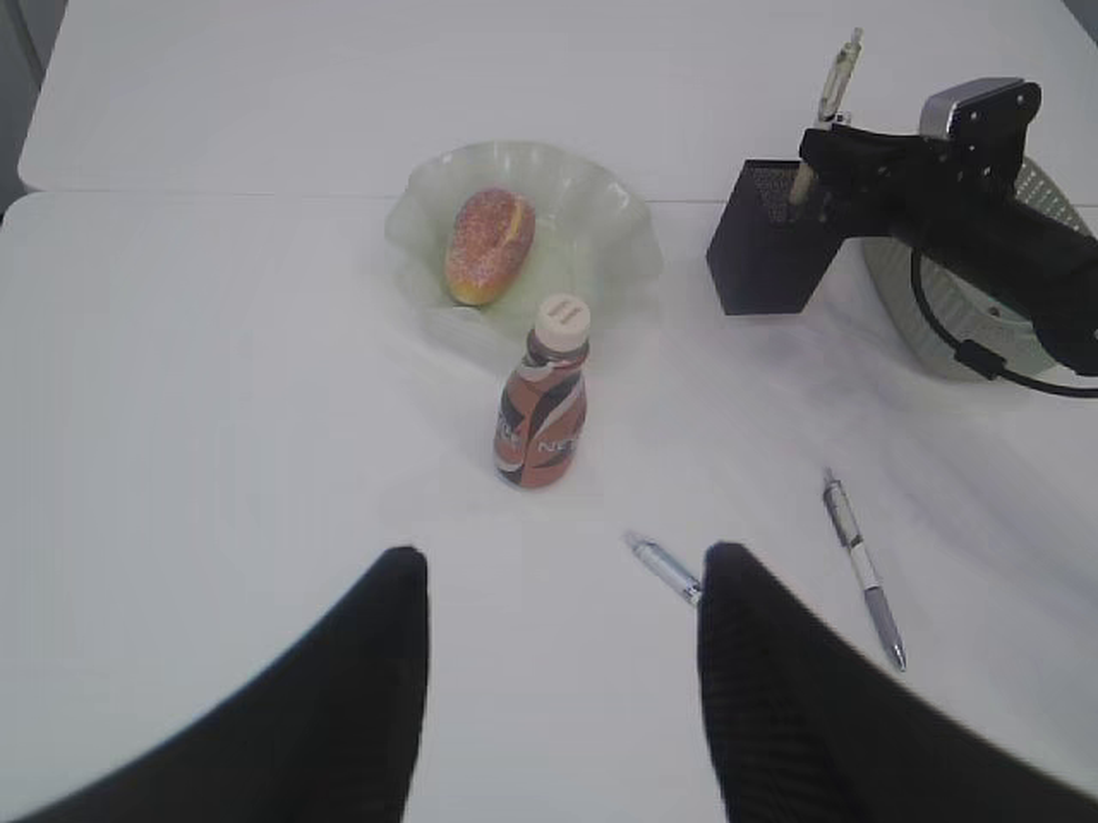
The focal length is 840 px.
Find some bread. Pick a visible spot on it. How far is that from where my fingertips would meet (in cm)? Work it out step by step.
Where the fingertips would meet: at (566, 606), depth ~ 12.0 cm
Bread: at (493, 227), depth ~ 65.7 cm
Forward = object depth - fingertip depth = 65.7 - 12.0 = 53.7 cm
Right of the fingertips ~ -4.7 cm
Down from the fingertips ~ -15.4 cm
Distance = sqrt(forward**2 + right**2 + down**2) = sqrt(53.7**2 + (-4.7)**2 + (-15.4)**2) = 56.1 cm
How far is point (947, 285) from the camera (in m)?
0.65
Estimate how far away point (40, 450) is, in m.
0.57
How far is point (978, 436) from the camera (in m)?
0.68
